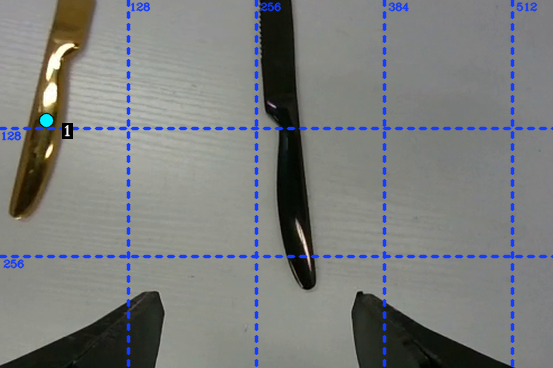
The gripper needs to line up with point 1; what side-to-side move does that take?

Left by 11.9 centimetres

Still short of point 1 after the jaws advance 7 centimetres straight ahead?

Yes

